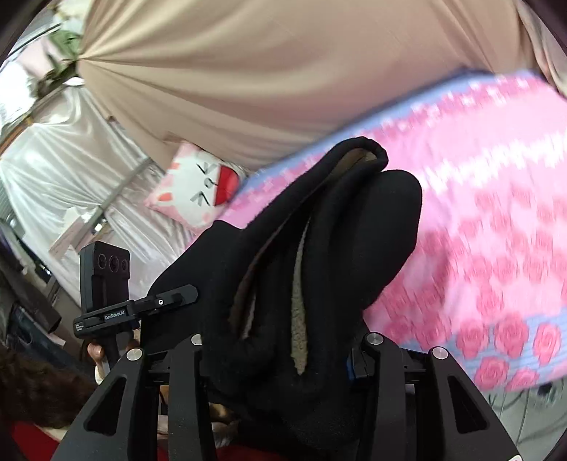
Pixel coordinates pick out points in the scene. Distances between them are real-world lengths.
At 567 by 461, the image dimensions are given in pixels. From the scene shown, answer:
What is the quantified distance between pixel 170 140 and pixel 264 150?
50.1 centimetres

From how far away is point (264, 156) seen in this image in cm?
86.9

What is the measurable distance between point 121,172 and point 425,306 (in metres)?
1.159

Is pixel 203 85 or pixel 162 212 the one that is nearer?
pixel 203 85

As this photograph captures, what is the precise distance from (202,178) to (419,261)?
89.3 cm

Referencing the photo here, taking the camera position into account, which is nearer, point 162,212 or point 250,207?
point 250,207

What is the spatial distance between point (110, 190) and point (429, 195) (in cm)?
110.6

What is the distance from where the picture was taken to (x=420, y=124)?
1.283 ft

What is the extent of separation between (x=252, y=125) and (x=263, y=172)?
0.865 feet

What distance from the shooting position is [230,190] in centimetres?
97.6

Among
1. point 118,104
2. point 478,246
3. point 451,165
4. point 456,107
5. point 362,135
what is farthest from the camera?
point 118,104

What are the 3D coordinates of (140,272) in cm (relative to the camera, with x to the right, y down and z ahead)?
(-63.7, 18.1, 84.0)

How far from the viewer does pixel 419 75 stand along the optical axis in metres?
0.411

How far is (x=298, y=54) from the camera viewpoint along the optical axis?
17.48 inches

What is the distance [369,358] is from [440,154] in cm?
36.6

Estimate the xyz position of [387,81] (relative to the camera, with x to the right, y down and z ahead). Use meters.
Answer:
(0.272, -0.399, 0.451)

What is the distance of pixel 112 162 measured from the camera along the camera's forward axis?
2.595 feet

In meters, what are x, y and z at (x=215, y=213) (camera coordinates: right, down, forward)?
(-0.299, -0.075, 0.952)

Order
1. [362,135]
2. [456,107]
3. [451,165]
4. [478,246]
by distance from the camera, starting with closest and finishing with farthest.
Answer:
[478,246], [451,165], [456,107], [362,135]

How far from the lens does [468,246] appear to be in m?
0.178

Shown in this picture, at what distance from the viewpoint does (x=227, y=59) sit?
19.43 inches

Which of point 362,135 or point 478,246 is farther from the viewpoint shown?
point 362,135

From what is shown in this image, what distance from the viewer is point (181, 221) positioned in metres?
0.950
